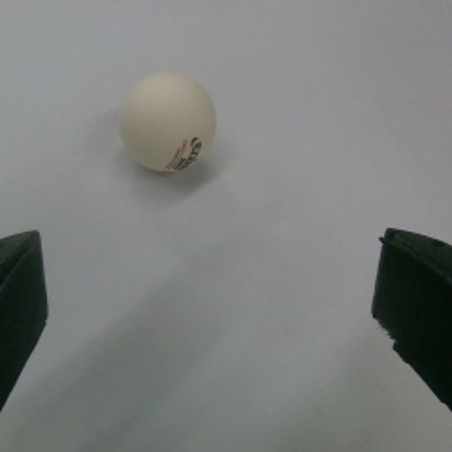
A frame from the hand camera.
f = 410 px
Could a parallel gripper set to 50 mm close around the ball? Yes or no?
Yes.
I'd like the distance from the camera to the ball. (in mm) A rough figure will do.
154
